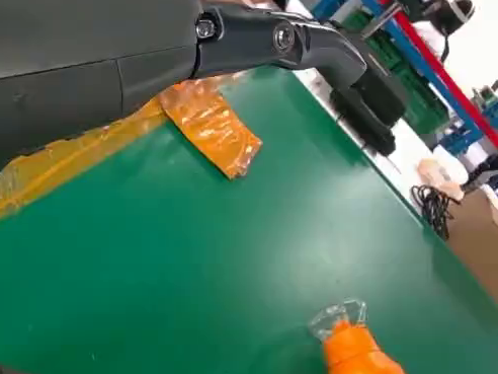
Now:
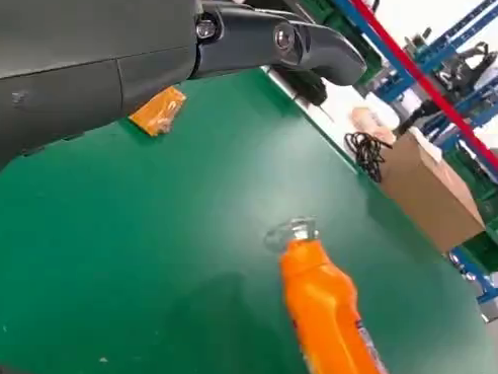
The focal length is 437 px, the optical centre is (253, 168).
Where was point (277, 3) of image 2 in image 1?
hidden
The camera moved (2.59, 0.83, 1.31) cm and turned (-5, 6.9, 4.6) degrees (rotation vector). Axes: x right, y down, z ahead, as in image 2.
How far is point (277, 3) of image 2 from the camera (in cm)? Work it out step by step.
Same point in image 1: hidden, so can't triangulate
Depth by eye ≈ 98.8 cm
